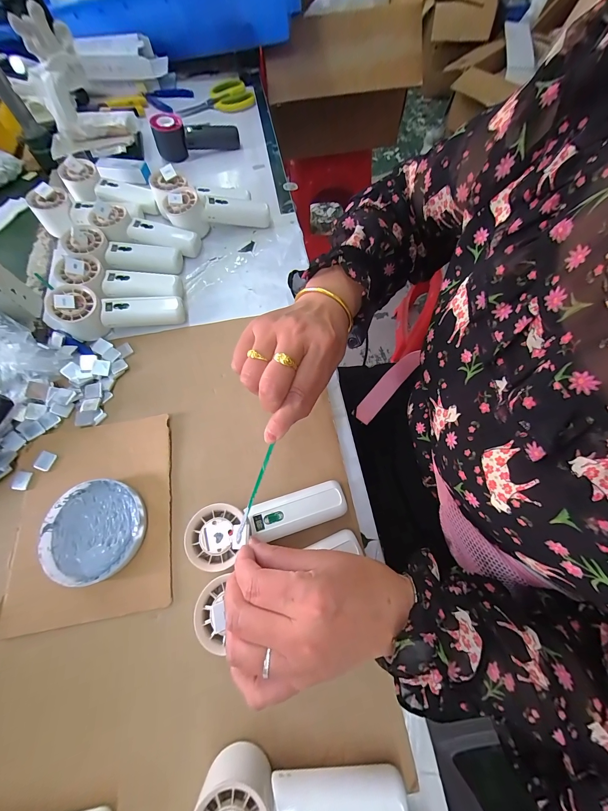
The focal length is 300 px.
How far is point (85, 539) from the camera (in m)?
0.308
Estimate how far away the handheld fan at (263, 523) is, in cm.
30.1
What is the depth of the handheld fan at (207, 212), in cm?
48.1
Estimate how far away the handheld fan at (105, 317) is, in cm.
40.4
